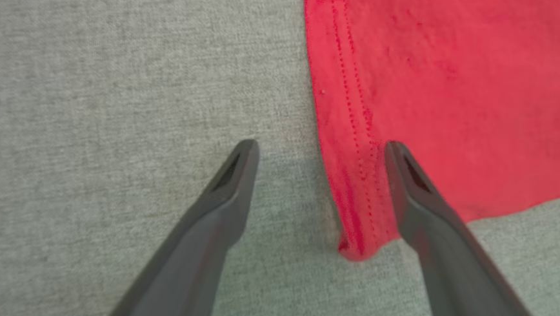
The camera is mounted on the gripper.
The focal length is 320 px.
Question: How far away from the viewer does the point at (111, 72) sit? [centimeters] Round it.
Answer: 11 cm

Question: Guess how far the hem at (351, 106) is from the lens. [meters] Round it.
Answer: 0.12 m

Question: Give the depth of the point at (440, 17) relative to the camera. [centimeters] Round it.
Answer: 11 cm

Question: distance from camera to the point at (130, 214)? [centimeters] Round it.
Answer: 11 cm

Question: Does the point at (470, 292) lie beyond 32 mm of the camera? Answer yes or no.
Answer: Yes

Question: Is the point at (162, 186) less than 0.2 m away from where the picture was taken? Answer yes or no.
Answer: Yes

